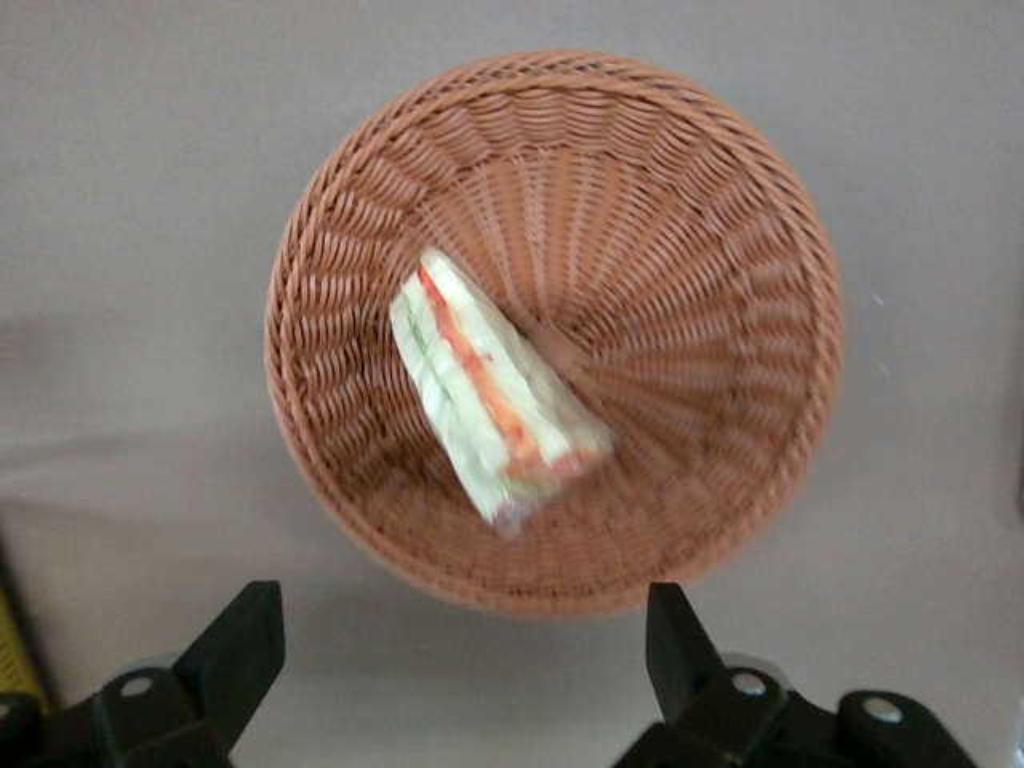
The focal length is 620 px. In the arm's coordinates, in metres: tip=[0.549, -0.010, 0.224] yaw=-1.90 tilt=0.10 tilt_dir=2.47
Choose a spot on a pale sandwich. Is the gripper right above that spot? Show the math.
Pale sandwich: pixel (493, 392)
Spot straight below the gripper: (492, 461)
Offset right in the image ≈ 0.000 m
Offset up in the image ≈ 0.023 m
Image right, in the arm's axes = (cos(yaw), sin(yaw)) = (cos(-1.90), sin(-1.90)) = (-0.323, -0.946)
Image up, in the arm's axes = (-sin(yaw), cos(yaw)) = (0.946, -0.323)
Move = offset right × image right + offset up × image up = 0.000 × (-0.323, -0.946) + 0.023 × (0.946, -0.323) = (0.022, -0.007) m
Goal = tip + move = (0.549, -0.010) + (0.022, -0.007) = (0.571, -0.017) m
Distance to move = √(0.022² + (-0.007)²) = 0.023 m
Lined up (within 0.02 m)? 0.023 ≥ 0.02, so no
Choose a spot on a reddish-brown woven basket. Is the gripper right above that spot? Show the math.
Reddish-brown woven basket: pixel (727, 344)
Spot straight below the gripper: (492, 461)
Offset right in the image ≈ 0.126 m
Offset up in the image ≈ 0.027 m
Image right, in the arm's axes = (cos(yaw), sin(yaw)) = (cos(-1.90), sin(-1.90)) = (-0.323, -0.946)
Image up, in the arm's axes = (-sin(yaw), cos(yaw)) = (0.946, -0.323)
Move = offset right × image right + offset up × image up = 0.126 × (-0.323, -0.946) + 0.027 × (0.946, -0.323) = (-0.015, -0.128) m
Goal = tip + move = (0.549, -0.010) + (-0.015, -0.128) = (0.534, -0.138) m
Distance to move = √((-0.015)² + (-0.128)²) = 0.129 m
Lined up (within 0.02 m)? 0.129 ≥ 0.02, so no
